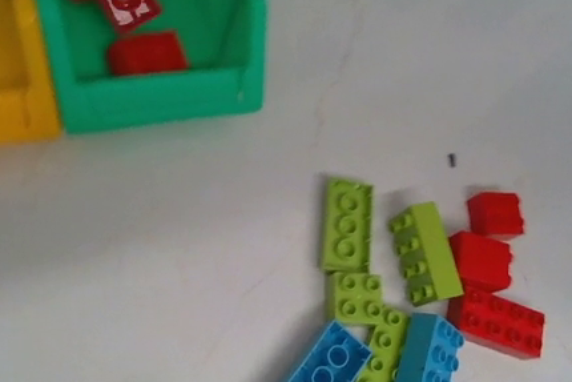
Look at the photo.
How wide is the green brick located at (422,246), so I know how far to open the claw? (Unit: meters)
0.035 meters
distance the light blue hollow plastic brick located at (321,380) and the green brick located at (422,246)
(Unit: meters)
0.106 meters
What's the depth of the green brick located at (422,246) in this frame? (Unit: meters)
0.334 meters
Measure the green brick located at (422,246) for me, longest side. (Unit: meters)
0.061 meters
